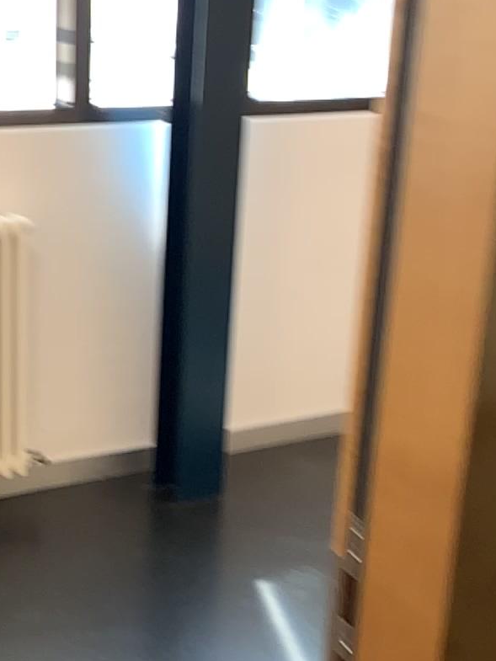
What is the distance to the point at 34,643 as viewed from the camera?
3.04 metres

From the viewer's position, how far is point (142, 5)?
145 inches

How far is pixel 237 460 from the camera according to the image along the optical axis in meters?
4.33

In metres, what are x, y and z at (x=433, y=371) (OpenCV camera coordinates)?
(0.13, 0.03, 0.93)

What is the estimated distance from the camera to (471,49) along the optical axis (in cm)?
89

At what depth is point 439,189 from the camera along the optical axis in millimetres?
918

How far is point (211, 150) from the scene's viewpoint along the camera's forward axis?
3.64 metres

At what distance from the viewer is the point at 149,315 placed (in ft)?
13.0

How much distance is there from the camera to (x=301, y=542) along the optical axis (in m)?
3.70

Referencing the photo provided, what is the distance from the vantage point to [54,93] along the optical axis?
365 cm
